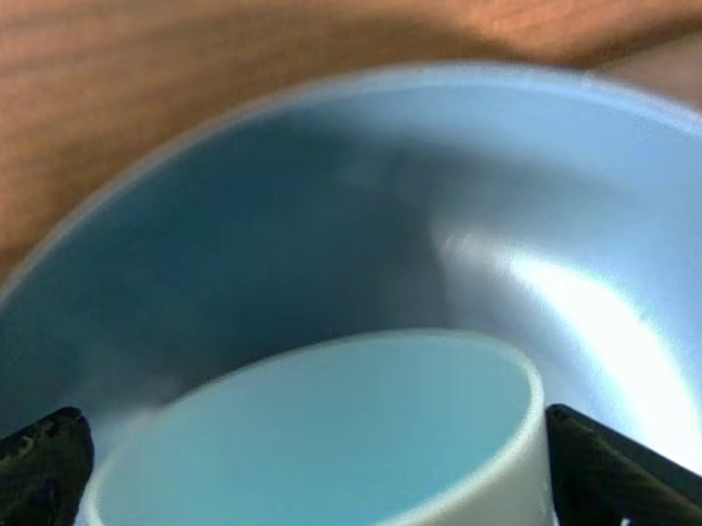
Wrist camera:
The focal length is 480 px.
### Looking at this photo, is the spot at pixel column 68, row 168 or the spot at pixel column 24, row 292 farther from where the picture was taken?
The spot at pixel column 68, row 168.

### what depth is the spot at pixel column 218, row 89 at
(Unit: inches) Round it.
5 inches.

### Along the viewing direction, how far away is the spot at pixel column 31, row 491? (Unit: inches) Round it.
3 inches.

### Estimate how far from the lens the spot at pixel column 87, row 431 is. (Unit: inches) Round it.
4 inches.

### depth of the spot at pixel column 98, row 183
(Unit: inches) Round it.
5 inches.

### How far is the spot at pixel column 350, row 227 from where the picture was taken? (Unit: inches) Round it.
5 inches.

